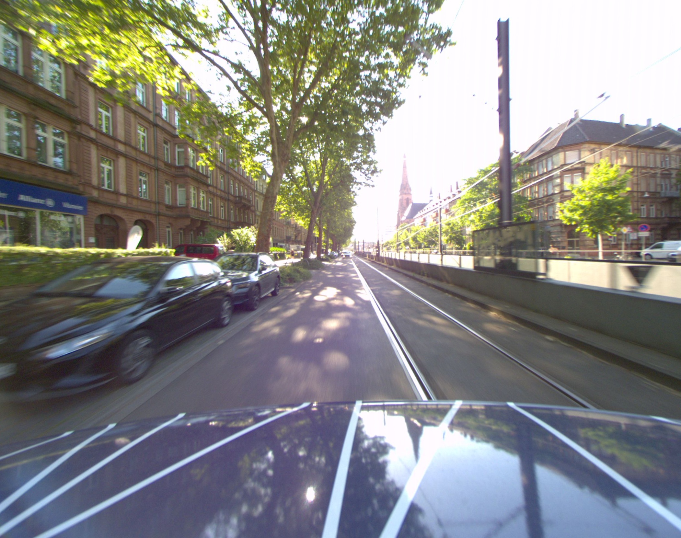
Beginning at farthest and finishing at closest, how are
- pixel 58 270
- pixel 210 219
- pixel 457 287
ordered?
pixel 210 219, pixel 58 270, pixel 457 287

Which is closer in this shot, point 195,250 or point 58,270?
point 58,270

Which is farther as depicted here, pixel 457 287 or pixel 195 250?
pixel 195 250

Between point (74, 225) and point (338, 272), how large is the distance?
1615 centimetres

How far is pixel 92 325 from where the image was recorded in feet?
11.5

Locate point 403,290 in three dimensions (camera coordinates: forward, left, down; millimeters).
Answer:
(11946, -2650, 871)

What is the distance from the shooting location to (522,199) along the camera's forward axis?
4465cm

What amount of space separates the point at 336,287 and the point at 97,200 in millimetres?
17179

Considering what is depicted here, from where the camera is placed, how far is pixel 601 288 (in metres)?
12.9

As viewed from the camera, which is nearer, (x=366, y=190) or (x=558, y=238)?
(x=366, y=190)

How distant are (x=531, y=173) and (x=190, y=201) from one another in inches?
1959

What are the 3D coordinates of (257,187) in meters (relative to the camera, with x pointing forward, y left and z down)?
(52.77, 14.48, -14.51)

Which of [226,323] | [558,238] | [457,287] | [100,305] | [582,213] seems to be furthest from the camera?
[558,238]

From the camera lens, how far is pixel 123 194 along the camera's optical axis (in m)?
22.0

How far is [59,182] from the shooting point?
15.7 meters

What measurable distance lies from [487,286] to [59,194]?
783 inches

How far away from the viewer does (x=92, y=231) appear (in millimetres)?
19205

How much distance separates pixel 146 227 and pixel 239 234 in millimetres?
7581

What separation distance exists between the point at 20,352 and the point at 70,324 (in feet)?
1.57

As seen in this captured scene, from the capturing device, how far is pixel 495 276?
23.7 ft

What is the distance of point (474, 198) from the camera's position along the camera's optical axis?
4733cm

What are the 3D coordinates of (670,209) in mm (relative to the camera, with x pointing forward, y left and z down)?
(40548, -49785, -8849)

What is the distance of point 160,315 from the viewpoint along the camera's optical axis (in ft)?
13.8
